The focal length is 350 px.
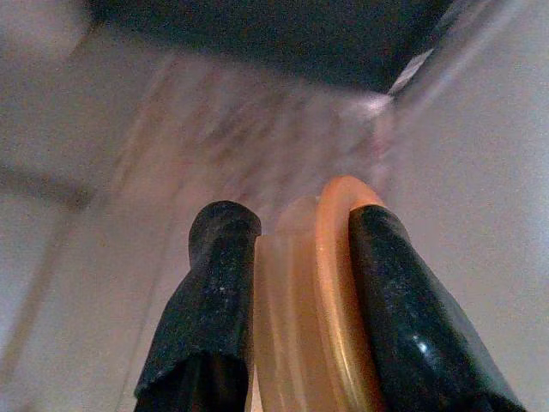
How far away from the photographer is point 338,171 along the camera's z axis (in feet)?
2.826

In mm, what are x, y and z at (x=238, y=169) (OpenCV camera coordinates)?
(-101, -86, 822)

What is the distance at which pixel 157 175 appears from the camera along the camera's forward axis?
792 mm

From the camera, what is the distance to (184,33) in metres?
0.795

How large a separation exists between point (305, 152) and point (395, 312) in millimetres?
819

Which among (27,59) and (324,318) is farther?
(27,59)

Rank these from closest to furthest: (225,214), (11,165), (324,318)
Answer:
1. (324,318)
2. (225,214)
3. (11,165)

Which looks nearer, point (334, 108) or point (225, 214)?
point (225, 214)

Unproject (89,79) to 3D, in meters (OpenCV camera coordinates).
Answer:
(-0.462, -0.305, 0.832)

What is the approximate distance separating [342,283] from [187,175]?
30.43 inches

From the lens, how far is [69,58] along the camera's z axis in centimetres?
83.7

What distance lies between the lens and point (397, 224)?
0.264ft

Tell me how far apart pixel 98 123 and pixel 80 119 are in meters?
0.042

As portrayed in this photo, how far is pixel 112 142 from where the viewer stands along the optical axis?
0.799 metres

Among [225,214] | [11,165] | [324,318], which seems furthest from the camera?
[11,165]

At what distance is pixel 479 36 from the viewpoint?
612 millimetres

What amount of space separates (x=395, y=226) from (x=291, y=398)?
0.041 m

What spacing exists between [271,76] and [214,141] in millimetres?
240

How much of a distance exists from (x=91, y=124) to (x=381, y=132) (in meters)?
0.710

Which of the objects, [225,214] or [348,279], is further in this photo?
[225,214]

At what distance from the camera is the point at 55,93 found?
2.670 ft

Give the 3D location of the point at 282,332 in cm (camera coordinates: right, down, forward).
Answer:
(0.0, 2.5, 7.0)

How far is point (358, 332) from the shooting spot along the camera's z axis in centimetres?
6.3
